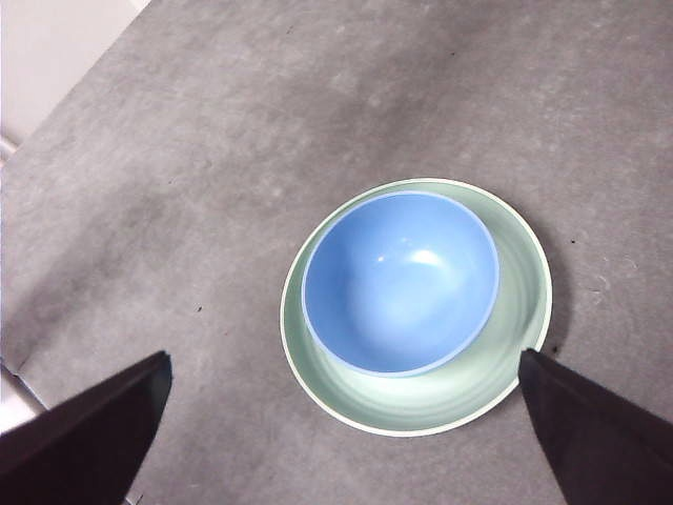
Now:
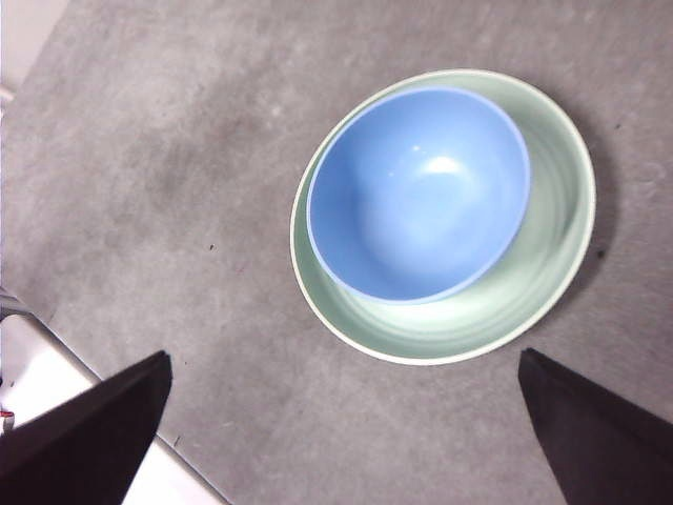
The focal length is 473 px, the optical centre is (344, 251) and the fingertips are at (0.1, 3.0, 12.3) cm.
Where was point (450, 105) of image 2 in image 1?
[435, 208]
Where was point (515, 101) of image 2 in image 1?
[489, 211]
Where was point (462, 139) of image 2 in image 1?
[443, 237]
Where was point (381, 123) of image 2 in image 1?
[375, 215]
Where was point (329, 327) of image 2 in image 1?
[309, 394]
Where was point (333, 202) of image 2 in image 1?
[326, 277]
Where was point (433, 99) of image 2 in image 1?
[422, 202]
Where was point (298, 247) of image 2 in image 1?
[288, 314]
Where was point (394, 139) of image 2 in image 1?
[386, 229]
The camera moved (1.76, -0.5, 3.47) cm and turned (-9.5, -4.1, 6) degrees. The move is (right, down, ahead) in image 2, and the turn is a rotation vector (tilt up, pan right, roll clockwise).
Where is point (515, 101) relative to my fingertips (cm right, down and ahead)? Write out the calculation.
Same point in image 1: (489, 211)
Lens distortion: small
With the camera's turn undone = (489, 211) rotated by (9.5, 4.1, -6) degrees = (523, 110)
Parallax in y = 110 - 101 = 9 px, too small to triangulate
Estimated depth ≈ 30.9 cm
Right of the camera = (x - centre x) · depth / focal length = (515 - 344) · 30.9 / 473 = 11.2 cm
Down from the camera = (y - centre y) · depth / focal length = (101 - 251) · 30.9 / 473 = -9.8 cm
Offset = (right, down, depth) - fingertips = (11.2, -9.8, 30.9) - (0.1, 3.0, 12.3) = (11.1, -12.8, 18.6) cm
Between the fingers? no
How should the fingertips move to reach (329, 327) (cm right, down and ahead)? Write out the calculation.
Same point in image 1: (309, 394)
Lens distortion: small
With the camera's turn undone = (309, 394) rotated by (9.5, 4.1, -6) degrees = (354, 313)
Parallax in x = 354 - 329 = 25 px
Pixels from centre = 354 - 344 = 10 px
Depth = (focal length · move right - pixels from centre · move ahead) / parallax = (473 · 1.76 - 10 · 3.47) / 25 = (832.48 - 34.7) / 25 = 797.78 / 25 = 31.9 cm
Right of the camera = (x - centre x) · depth / focal length = (329 - 344) · 31.9 / 473 = -1.0 cm
Down from the camera = (y - centre y) · depth / focal length = (327 - 251) · 31.9 / 473 = 5.1 cm
Offset = (right, down, depth) - fingertips = (-1.0, 5.1, 31.9) - (0.1, 3.0, 12.3) = (-1.1, 2.1, 19.6) cm
Between the fingers? no
